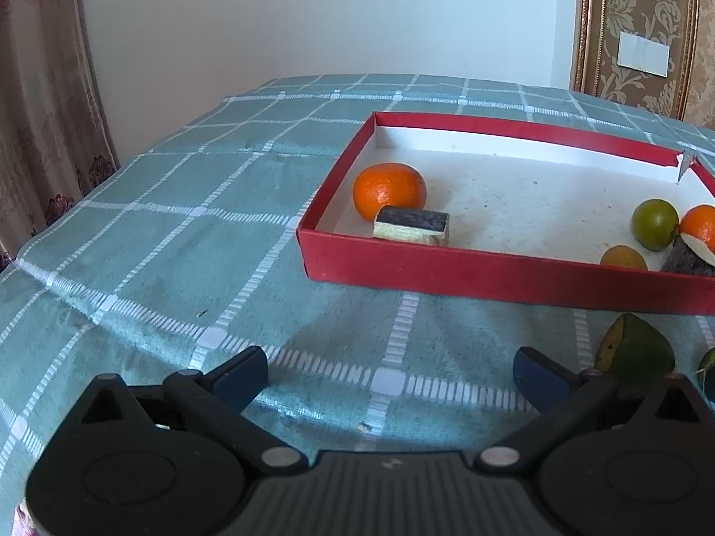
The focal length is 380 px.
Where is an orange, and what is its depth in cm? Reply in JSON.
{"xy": [382, 184], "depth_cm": 20.8}
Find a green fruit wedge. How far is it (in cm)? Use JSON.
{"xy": [633, 352], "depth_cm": 12.7}
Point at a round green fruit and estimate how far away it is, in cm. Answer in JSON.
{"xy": [656, 220], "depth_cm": 19.8}
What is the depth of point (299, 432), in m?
0.132
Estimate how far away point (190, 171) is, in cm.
32.1
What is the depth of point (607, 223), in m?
0.237
